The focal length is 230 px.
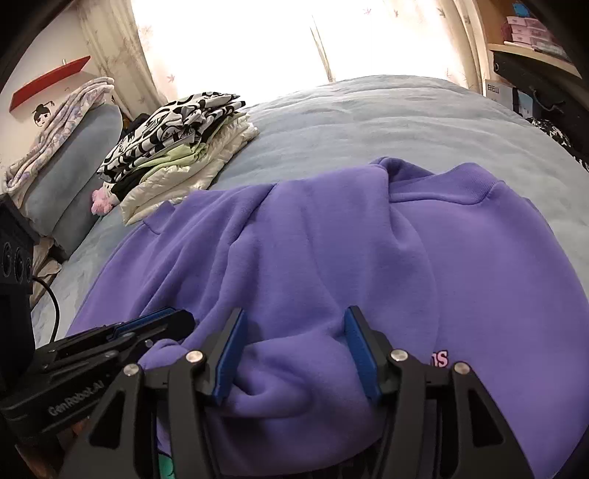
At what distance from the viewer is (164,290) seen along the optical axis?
144mm

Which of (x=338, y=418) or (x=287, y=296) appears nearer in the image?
(x=338, y=418)

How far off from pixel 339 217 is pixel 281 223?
0.039m

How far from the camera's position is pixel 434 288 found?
10.4 centimetres

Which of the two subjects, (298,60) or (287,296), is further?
(298,60)

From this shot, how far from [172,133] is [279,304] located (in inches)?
14.35

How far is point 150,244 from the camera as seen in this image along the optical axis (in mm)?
253

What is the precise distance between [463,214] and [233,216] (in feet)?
0.608

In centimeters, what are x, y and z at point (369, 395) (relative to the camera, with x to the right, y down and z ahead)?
(2.7, 5.2, 6.7)

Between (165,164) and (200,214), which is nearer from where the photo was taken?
(200,214)

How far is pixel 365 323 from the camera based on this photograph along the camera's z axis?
95 millimetres

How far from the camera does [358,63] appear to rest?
0.819 meters

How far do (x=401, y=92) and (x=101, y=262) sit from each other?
2.983 feet

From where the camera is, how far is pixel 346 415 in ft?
0.236

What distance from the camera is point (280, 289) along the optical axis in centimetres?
12.4

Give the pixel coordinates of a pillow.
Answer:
(74, 166)

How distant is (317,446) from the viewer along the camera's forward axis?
0.231 ft

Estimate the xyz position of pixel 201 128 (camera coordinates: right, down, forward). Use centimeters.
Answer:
(-16.9, -22.6, 33.8)
